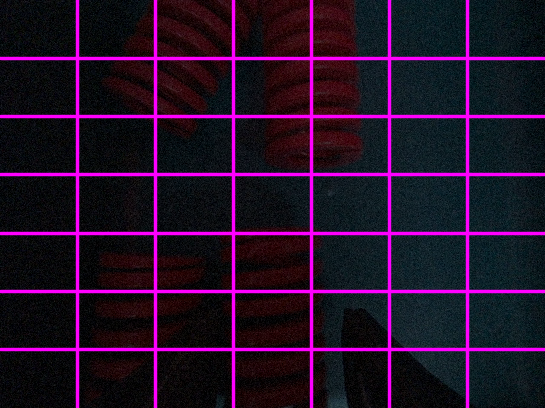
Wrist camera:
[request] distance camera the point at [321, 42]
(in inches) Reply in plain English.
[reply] The image puts the point at [321, 42] at a depth of 3.5 in.
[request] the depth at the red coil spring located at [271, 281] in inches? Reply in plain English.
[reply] From the viewpoint of this photo, the red coil spring located at [271, 281] is 3.3 in away.
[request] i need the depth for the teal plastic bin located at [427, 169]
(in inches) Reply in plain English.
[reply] In camera coordinates, the teal plastic bin located at [427, 169] has a depth of 4.5 in.
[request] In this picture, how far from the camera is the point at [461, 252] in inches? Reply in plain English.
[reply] The point at [461, 252] has a depth from the camera of 4.4 in.
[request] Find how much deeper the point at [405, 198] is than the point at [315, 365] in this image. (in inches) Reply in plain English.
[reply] The point at [405, 198] is farther from the camera than the point at [315, 365] by 1.2 in.
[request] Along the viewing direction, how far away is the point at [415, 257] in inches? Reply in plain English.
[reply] The point at [415, 257] is at a depth of 4.4 in.
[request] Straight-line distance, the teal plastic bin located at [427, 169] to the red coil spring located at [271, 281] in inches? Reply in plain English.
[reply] The distance of the teal plastic bin located at [427, 169] from the red coil spring located at [271, 281] is about 2.7 in.
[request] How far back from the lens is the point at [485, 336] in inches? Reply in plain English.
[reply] Measured from the camera, the point at [485, 336] is 4.3 in away.
